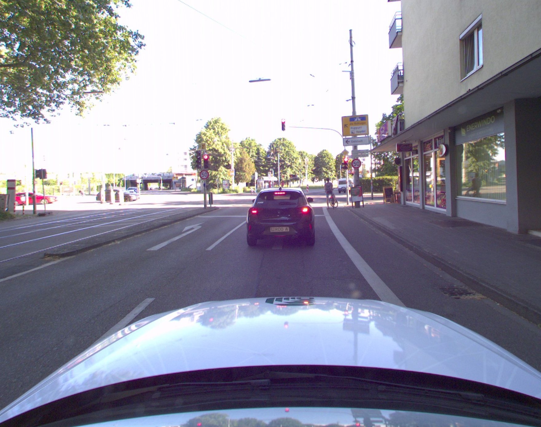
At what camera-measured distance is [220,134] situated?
5998 cm

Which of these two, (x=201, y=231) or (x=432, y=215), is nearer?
(x=201, y=231)

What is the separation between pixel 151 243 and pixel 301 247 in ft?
13.0

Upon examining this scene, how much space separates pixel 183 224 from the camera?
11754 mm

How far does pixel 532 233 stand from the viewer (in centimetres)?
658

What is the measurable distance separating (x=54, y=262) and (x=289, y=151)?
69.8 meters

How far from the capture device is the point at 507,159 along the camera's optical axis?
6.95m

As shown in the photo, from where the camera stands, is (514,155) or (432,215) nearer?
(514,155)

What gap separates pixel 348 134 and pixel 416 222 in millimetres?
9071

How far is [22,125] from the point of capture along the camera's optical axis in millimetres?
20999

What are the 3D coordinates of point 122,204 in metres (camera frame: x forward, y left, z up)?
(28.19, 13.55, 0.96)

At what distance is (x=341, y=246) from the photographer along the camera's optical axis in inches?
285

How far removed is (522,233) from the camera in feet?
22.2

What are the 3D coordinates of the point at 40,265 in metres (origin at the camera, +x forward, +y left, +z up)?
(6.06, 4.38, -0.95)

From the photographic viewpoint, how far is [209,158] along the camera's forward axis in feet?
192

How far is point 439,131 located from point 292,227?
7.73m

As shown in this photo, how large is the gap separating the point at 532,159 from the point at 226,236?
8048mm

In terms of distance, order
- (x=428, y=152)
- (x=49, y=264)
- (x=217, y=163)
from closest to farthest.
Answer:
(x=49, y=264)
(x=428, y=152)
(x=217, y=163)

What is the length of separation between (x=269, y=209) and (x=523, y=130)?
20.7 ft

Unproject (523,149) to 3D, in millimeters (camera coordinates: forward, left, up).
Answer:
(6600, -5989, 1480)

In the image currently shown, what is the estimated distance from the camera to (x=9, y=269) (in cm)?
592

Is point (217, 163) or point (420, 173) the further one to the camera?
point (217, 163)

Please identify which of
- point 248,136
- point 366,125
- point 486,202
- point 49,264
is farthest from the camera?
point 248,136
